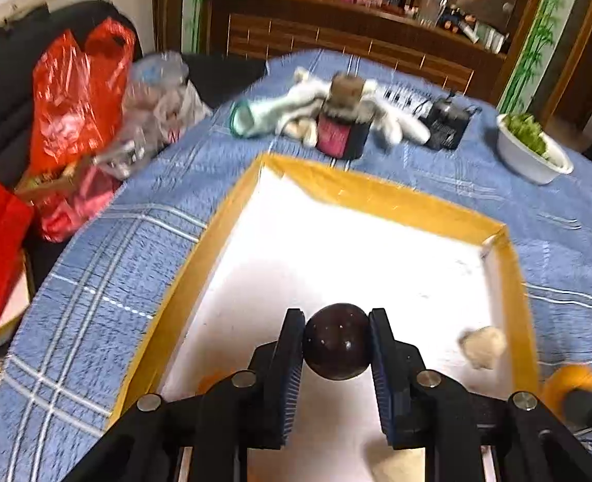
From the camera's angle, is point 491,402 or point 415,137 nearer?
point 491,402

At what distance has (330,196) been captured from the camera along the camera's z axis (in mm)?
266

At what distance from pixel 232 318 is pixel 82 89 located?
65.4cm

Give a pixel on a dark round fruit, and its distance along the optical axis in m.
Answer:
(336,347), 0.103 m

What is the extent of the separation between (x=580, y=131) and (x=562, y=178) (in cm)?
472.9

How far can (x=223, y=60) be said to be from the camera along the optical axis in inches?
39.72

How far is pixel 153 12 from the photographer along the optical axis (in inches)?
45.45

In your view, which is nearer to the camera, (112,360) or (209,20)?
(112,360)

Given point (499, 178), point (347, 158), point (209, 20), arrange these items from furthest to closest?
point (209, 20) > point (499, 178) > point (347, 158)

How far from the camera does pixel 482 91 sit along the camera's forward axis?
3.111ft

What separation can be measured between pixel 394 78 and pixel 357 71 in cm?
7.6

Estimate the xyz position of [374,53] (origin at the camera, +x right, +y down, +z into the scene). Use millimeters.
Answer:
(260, -666, 960)

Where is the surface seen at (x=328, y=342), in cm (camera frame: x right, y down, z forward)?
(1.1, 3.5, 10.5)

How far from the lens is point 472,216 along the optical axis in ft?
0.790

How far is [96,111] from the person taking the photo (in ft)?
1.794

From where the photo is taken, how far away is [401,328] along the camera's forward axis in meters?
0.208

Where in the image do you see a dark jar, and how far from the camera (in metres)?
(342, 129), 0.308 metres

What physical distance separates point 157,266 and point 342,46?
1.070m

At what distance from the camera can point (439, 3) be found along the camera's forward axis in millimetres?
788
